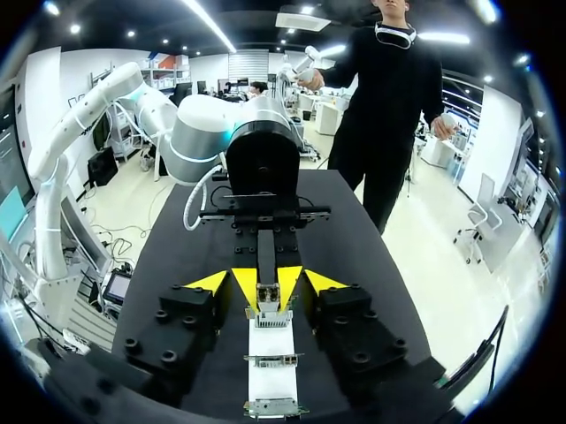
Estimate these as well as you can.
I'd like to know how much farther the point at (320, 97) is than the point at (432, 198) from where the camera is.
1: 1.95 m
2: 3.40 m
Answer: 1
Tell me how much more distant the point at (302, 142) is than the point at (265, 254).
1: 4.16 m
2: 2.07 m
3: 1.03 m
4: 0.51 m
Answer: 2
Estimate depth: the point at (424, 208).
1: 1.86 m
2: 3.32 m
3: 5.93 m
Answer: 1
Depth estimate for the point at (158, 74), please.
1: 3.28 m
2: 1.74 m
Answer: 1
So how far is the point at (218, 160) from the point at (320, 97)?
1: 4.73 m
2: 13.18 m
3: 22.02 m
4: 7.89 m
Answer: 1
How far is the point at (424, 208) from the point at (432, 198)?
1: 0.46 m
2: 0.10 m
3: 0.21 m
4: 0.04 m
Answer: 1
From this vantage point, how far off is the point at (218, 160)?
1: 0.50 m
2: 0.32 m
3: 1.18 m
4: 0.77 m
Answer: 2
